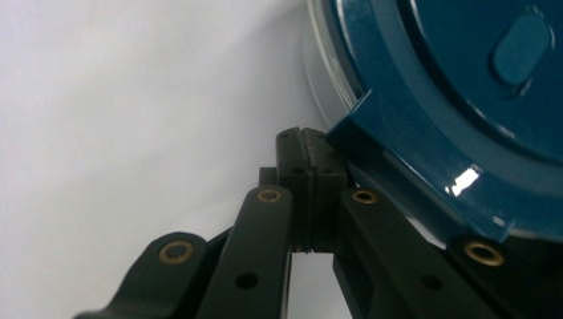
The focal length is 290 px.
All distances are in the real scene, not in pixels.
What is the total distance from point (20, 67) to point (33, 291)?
8.7 centimetres

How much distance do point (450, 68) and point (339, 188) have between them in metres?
0.05

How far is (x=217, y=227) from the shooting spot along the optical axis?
0.12 metres

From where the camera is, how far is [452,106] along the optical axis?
91 mm

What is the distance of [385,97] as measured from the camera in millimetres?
84

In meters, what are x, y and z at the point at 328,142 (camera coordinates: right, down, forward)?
(0.015, -0.005, 0.094)

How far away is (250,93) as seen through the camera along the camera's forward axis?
0.13 metres

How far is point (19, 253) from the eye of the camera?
0.11 metres

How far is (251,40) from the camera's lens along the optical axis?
0.13 meters

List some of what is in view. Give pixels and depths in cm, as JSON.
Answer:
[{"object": "blue lid", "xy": [452, 100], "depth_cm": 9.1}]

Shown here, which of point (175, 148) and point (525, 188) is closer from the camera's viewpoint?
point (525, 188)

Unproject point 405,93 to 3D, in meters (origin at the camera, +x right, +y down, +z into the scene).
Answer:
(0.037, -0.020, 0.085)

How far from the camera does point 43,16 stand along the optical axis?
0.12m

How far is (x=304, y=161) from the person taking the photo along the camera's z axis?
0.299 ft

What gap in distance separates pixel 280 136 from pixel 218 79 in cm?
4.1

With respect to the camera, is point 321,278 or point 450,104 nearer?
point 450,104

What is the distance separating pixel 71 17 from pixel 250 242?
0.410 ft

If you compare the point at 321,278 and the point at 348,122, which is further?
the point at 321,278
